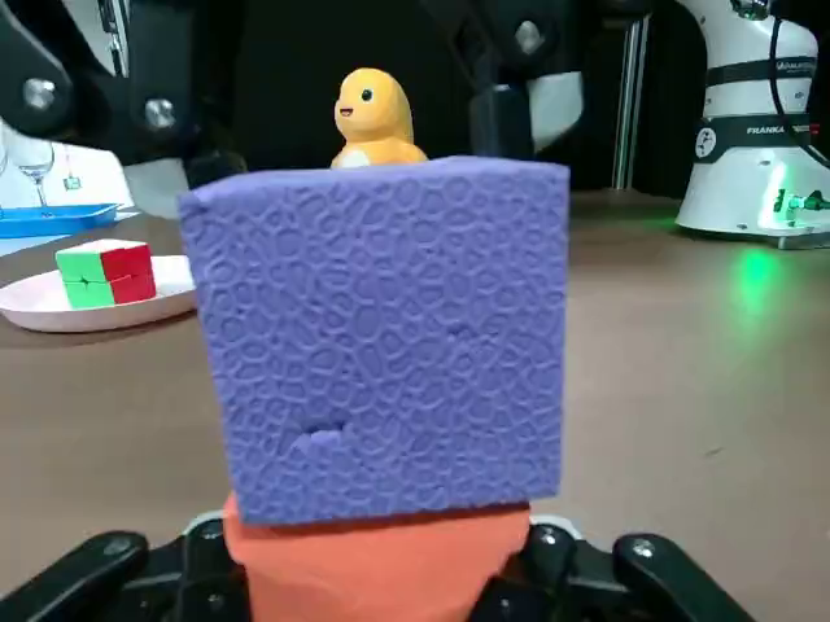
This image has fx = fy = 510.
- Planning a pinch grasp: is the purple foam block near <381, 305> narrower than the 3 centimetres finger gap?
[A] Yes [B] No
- [B] No
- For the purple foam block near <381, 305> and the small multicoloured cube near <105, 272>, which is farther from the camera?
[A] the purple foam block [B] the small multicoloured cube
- [B] the small multicoloured cube
